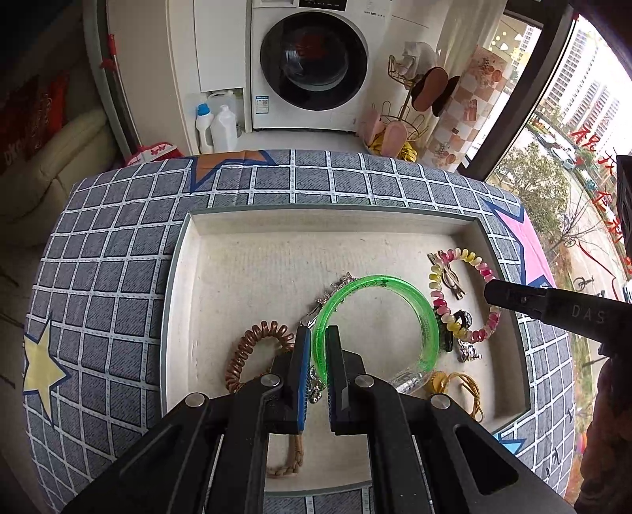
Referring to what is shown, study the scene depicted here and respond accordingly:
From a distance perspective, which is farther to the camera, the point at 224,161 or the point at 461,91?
the point at 461,91

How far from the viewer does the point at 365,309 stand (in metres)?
0.192

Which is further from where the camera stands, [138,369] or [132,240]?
[132,240]

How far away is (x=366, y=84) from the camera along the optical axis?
931 mm

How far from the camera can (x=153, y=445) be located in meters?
0.040

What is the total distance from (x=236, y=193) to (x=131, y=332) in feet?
0.560

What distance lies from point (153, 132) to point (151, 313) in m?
0.998

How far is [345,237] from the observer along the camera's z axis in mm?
223

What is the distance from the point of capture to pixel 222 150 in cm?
103.3

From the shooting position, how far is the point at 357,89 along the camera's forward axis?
2.542 feet

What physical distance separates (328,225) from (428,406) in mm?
177

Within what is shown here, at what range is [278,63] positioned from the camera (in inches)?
30.64

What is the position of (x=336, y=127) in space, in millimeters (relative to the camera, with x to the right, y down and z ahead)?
(102, -791, 1186)

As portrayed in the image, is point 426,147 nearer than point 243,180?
No

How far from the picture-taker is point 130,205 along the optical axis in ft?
0.712

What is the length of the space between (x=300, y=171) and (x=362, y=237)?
0.106 m

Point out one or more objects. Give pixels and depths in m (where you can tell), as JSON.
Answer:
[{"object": "green bangle", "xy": [398, 289]}, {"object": "tray", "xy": [177, 277], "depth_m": 0.162}]

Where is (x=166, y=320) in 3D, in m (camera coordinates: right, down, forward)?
(-0.104, 0.034, 0.141)
